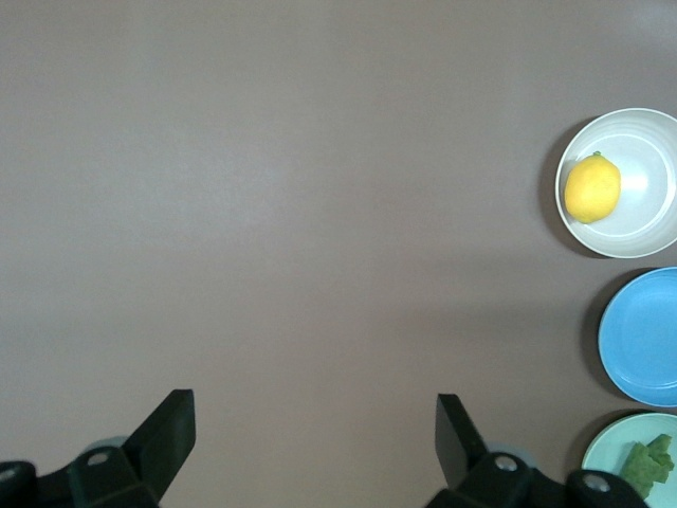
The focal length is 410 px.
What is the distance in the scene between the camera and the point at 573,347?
1.932 feet

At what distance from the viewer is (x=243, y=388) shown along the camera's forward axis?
23.78 inches

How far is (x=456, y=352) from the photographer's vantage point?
593 millimetres

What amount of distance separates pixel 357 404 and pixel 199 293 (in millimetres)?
282

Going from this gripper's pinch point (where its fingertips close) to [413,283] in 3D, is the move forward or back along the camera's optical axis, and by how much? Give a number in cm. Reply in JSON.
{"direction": "forward", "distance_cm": 42.1}

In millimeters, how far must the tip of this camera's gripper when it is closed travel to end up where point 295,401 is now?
468

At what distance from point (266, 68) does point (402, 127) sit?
0.205 m

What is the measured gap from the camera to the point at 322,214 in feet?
1.902

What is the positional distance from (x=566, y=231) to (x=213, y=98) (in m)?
0.528

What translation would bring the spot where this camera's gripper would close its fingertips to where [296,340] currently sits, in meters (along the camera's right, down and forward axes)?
(-0.055, 0.056, 0.432)

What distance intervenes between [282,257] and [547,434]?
468mm

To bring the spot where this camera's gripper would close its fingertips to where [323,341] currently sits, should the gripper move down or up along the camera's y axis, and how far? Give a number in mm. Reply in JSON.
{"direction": "down", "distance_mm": 58}

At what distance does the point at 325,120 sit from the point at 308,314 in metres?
0.275

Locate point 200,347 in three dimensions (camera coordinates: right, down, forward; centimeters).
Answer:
(-20.7, 13.1, 60.0)

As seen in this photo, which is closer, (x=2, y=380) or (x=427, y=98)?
(x=427, y=98)

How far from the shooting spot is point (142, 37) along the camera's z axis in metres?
0.561

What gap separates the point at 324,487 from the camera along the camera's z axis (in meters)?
0.614

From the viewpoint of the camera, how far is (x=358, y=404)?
0.602 m

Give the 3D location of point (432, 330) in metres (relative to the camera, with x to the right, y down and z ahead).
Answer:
(0.130, 0.104, 0.591)

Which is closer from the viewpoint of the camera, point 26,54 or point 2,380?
point 26,54

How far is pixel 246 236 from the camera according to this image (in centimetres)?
58.5

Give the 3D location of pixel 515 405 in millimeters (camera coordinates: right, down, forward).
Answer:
(255, 216, 598)

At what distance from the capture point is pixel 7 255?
1.942ft

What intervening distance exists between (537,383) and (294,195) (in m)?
0.445
